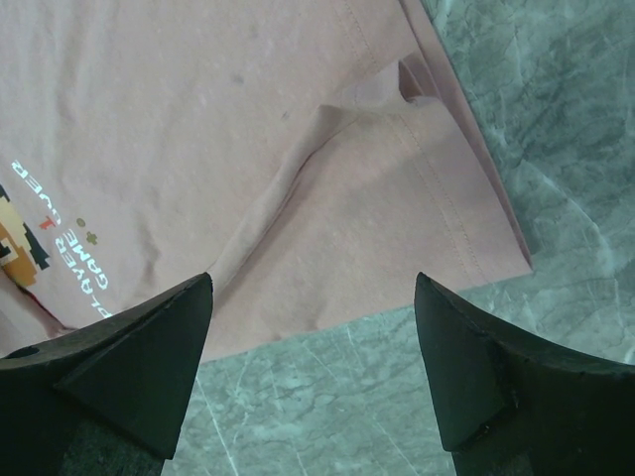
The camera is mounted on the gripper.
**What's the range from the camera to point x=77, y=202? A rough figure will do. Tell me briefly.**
From where the picture was taken, point x=77, y=202 is about 29cm away.

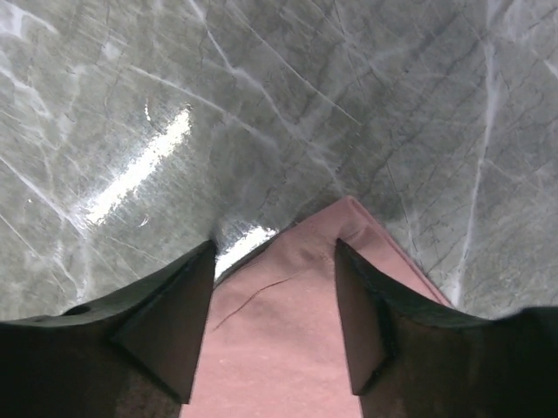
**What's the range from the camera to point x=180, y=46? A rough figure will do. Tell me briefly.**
From where the picture was taken, point x=180, y=46 is about 11cm away.

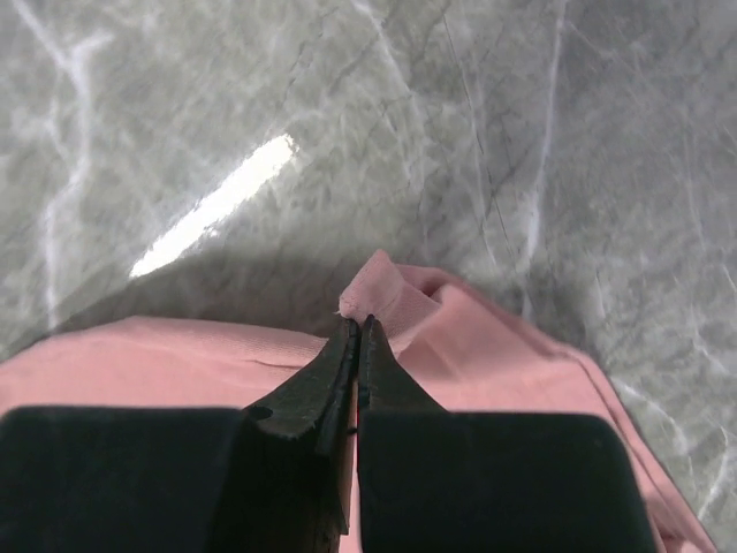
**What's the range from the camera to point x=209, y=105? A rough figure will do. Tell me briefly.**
From where the picture was taken, point x=209, y=105 is about 16cm away.

